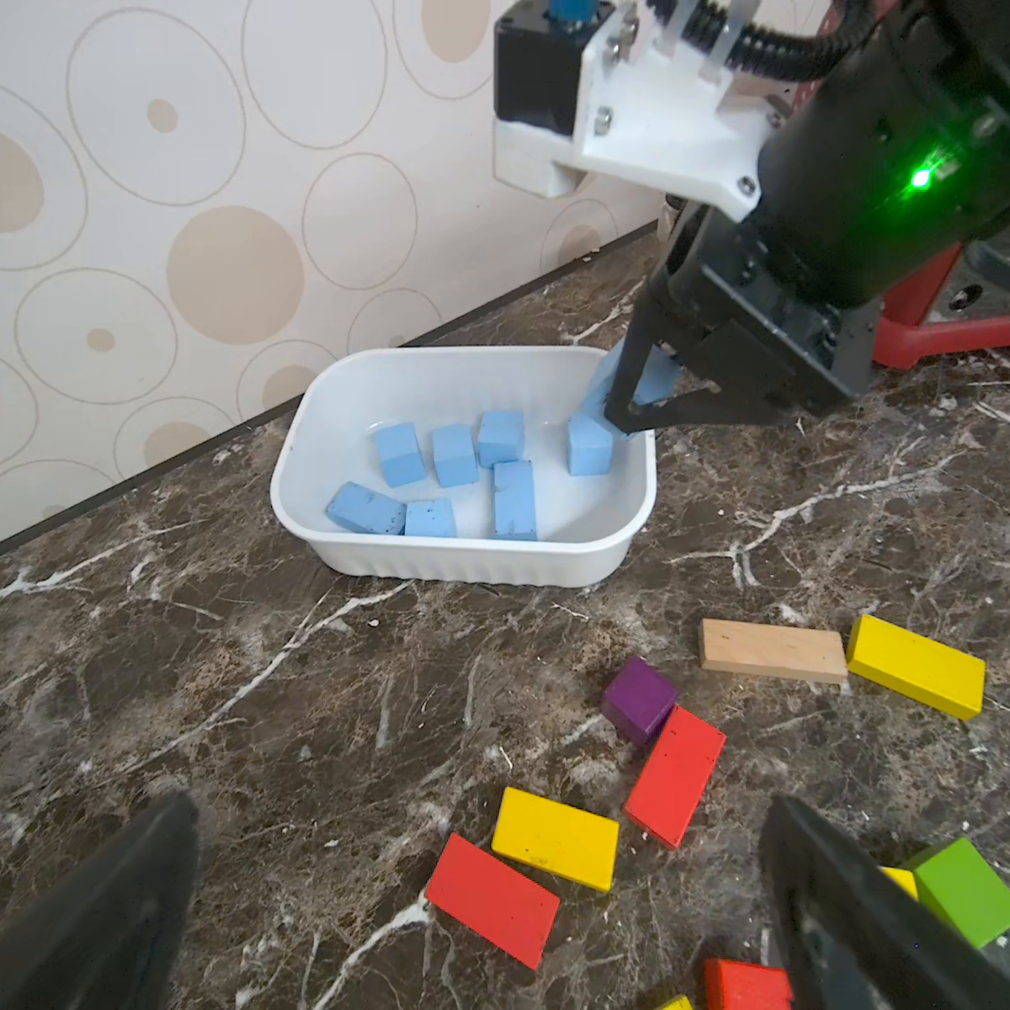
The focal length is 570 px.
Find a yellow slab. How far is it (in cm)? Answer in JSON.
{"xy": [550, 836], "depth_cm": 28.3}
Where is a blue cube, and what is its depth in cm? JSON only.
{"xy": [454, 439], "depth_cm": 41.8}
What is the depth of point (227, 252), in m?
0.443
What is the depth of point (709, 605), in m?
0.357
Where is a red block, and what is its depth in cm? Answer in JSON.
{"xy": [488, 895], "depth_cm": 27.2}
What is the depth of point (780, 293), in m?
0.167
